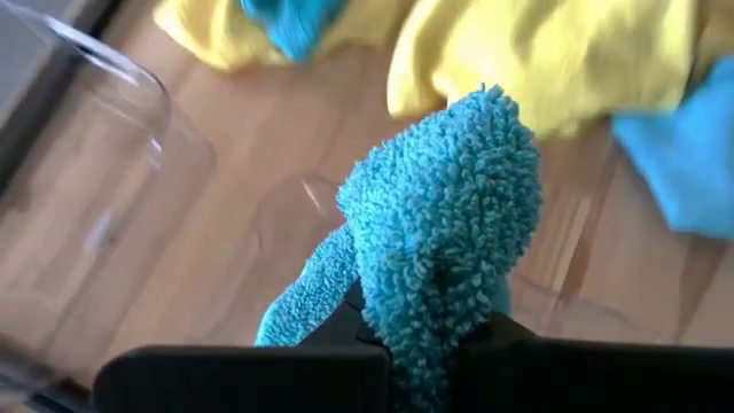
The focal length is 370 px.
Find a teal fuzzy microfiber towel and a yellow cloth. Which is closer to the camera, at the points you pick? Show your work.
Teal fuzzy microfiber towel: at (439, 196), depth: about 7.1 cm
Yellow cloth: at (585, 57), depth: about 28.1 cm
Comparison: 7.1 < 28.1
Answer: teal fuzzy microfiber towel
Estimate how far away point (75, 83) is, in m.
0.35
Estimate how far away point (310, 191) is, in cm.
34.0
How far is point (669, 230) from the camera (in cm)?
33.4
